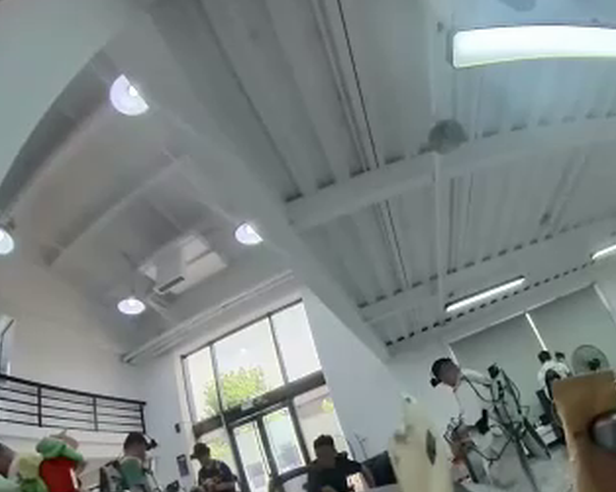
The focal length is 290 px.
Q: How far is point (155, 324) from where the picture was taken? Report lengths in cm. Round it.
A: 695
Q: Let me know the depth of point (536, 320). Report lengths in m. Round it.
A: 4.21
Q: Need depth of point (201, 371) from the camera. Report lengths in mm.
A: 6700
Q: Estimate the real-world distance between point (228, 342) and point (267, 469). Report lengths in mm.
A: 2873
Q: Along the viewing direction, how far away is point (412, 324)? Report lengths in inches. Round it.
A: 182
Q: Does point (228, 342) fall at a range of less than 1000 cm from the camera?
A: Yes
